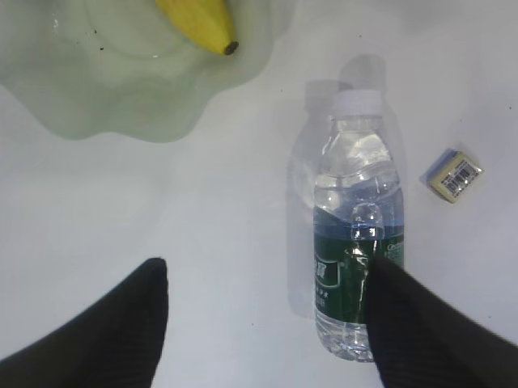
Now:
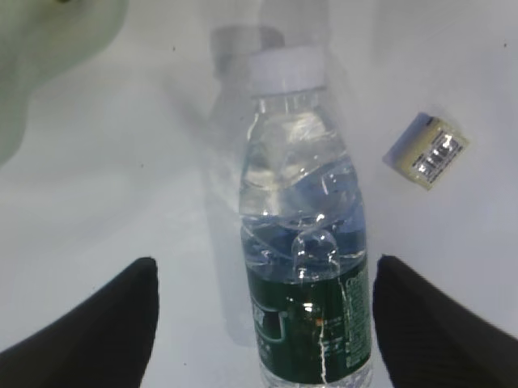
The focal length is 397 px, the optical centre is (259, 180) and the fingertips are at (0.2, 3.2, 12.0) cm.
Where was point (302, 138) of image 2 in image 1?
[364, 146]
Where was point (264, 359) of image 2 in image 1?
[321, 307]
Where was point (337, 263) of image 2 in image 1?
[382, 228]
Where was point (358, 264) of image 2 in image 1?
[397, 236]
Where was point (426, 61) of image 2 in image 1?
[453, 112]
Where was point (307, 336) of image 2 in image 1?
[356, 284]
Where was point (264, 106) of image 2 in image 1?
[340, 124]
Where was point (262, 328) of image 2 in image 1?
[323, 279]
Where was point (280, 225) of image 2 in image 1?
[343, 199]
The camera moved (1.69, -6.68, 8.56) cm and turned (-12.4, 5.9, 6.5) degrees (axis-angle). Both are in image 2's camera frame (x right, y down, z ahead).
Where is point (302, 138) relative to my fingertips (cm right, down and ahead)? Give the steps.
In image 1: (364, 146)
Lens distortion: small
Without the rotation = (364, 146) rotated by (12.4, -5.9, -6.5) degrees = (315, 48)
Disparity in y = 48 − 138 = -90 px
Pixels from centre = 48 − 180 = -132 px
Depth = (focal length × move down − pixels from centre × move ahead) / disparity = (397 × (-6.68) − (-132) × 8.56) / (-90) = (-2651.96 − (-1129.92)) / (-90) = -1522.04 / (-90) = 16.9 cm
Right of the camera = (x − centre x) × depth / focal length = (302 − 259) × 16.9 / 397 = 1.8 cm
Down from the camera = (y − centre y) × depth / focal length = (138 − 180) × 16.9 / 397 = -1.8 cm
Offset = (right, down, depth) − fingertips = (1.8, -1.8, 16.9) − (0.2, 3.2, 12.0) = (1.6, -5.0, 4.9) cm
Between the fingers? no
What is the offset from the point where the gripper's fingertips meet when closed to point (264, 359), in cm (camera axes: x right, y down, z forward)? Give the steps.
In image 1: (321, 307)
Lens distortion: small
Without the rotation = (321, 307) rotated by (12.4, -5.9, -6.5) degrees = (286, 211)
Disparity in y = 211 − 359 = -148 px
Pixels from centre = 211 − 180 = 31 px
Depth = (focal length × move down − pixels from centre × move ahead) / disparity = (397 × (-6.68) − 31 × 8.56) / (-148) = (-2651.96 − 265.36) / (-148) = -2917.32 / (-148) = 19.7 cm
Right of the camera = (x − centre x) × depth / focal length = (264 − 259) × 19.7 / 397 = 0.2 cm
Down from the camera = (y − centre y) × depth / focal length = (359 − 180) × 19.7 / 397 = 8.9 cm
Offset = (right, down, depth) − fingertips = (0.2, 8.9, 19.7) − (0.2, 3.2, 12.0) = (0.0, 5.7, 7.7) cm
Between the fingers? no
